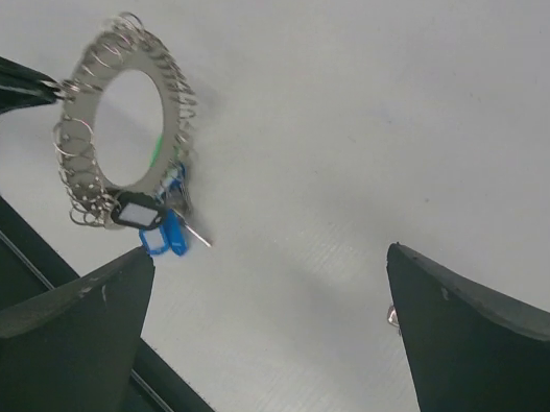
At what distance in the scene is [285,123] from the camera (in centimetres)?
38.9

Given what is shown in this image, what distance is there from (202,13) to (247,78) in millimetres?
95

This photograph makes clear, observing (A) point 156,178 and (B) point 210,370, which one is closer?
(A) point 156,178

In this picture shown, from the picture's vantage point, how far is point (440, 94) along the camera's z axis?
0.364 meters

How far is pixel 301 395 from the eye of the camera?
34.7cm

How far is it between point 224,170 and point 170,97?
0.103 meters

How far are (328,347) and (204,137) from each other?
23.0 cm

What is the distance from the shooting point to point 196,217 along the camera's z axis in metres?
0.393

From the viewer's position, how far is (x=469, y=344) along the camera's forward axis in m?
0.089

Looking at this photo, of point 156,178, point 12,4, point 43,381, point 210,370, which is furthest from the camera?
point 12,4

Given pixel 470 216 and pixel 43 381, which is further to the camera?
pixel 470 216

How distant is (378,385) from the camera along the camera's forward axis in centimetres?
33.5

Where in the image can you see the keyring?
(79,122)

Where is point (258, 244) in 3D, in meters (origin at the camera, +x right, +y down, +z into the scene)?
(-0.015, 0.036, 0.376)

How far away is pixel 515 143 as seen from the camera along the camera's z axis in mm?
344

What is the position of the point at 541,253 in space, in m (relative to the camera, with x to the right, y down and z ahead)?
(0.214, 0.039, 0.325)

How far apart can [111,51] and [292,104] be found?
185 millimetres

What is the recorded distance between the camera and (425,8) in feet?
1.248
